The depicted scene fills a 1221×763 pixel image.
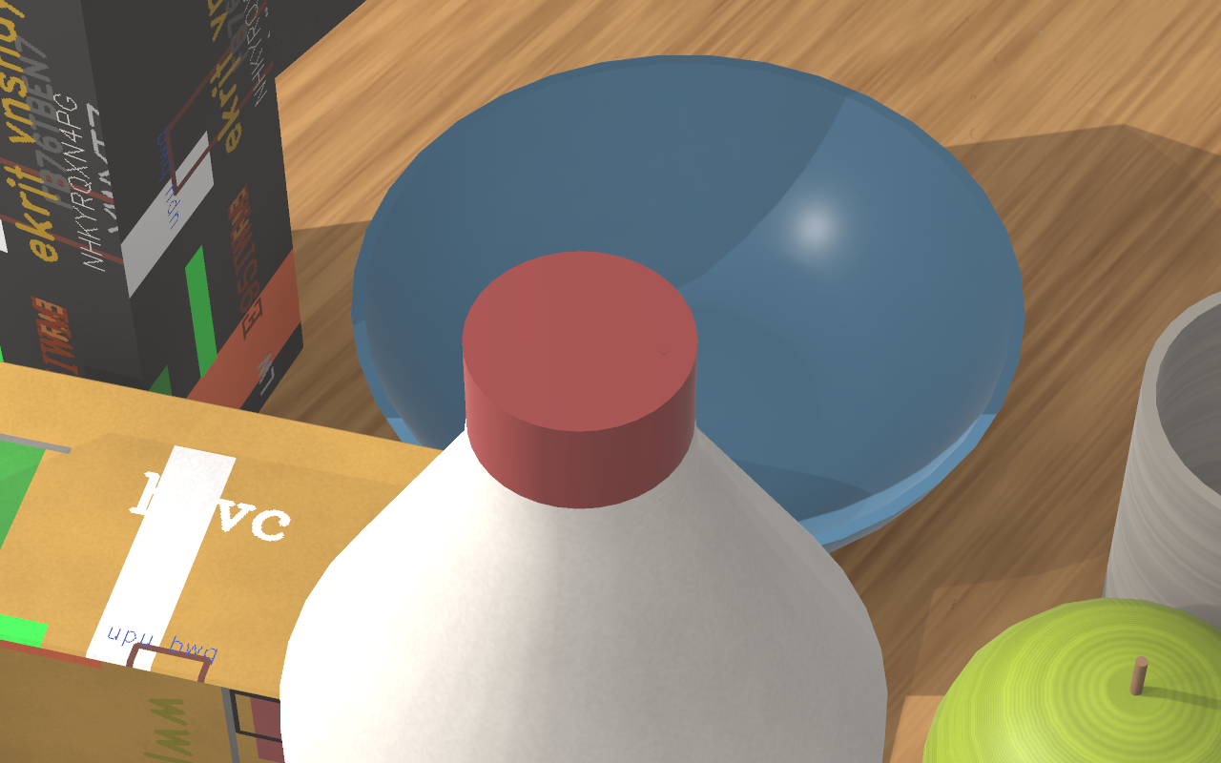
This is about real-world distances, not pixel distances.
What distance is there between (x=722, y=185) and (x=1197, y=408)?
14.0 cm

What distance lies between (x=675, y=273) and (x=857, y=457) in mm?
72

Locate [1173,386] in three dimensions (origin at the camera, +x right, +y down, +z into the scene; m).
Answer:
(0.124, 0.001, 0.760)

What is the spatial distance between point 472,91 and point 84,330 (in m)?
0.18

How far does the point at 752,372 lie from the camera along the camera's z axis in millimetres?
834

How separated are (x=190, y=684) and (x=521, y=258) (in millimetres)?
184

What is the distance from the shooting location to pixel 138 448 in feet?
2.40

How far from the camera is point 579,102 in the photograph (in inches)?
33.13

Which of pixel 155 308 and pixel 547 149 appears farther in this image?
pixel 547 149

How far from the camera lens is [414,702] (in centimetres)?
46.7

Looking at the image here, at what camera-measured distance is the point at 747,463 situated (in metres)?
0.82

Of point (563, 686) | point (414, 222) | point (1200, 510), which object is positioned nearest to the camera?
point (563, 686)

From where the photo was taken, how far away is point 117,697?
706 mm

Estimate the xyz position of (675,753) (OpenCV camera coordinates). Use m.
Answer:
(0.009, 0.050, 0.463)

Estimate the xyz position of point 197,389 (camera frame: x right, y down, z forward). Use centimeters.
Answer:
(-9.4, 0.2, 79.1)

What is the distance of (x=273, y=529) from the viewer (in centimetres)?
71.7

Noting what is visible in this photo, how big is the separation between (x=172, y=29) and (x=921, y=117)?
24.9 centimetres

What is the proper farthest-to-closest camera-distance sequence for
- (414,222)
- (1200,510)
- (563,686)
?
(414,222) > (1200,510) > (563,686)

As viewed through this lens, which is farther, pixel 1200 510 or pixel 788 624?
pixel 1200 510

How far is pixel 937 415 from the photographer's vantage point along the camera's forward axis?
803mm

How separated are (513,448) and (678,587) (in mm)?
34

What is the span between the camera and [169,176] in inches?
29.00
